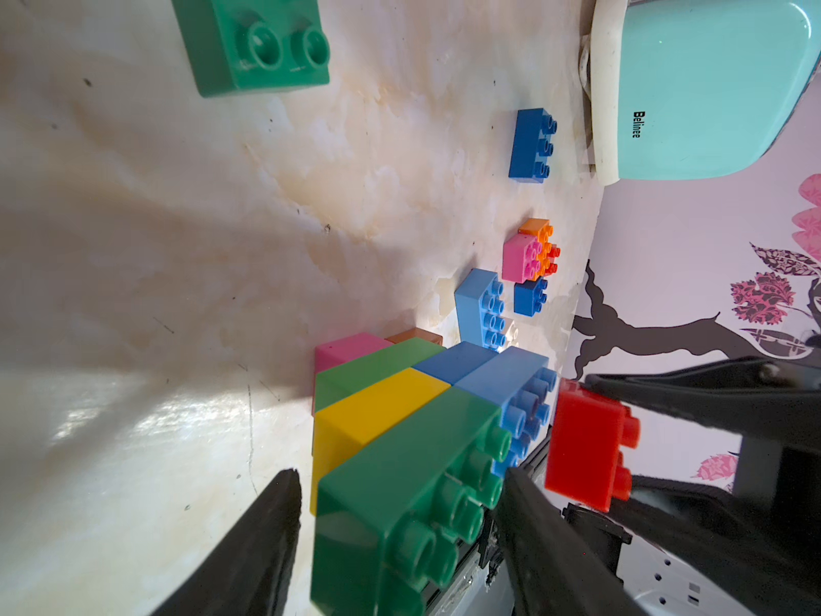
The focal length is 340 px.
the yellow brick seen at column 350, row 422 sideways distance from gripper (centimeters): left: 1.3
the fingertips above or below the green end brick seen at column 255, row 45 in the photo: below
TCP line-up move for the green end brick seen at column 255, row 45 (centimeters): left: 3.3; up: 10.1
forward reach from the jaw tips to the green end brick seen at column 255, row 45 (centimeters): 3.5
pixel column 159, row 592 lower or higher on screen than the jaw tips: lower
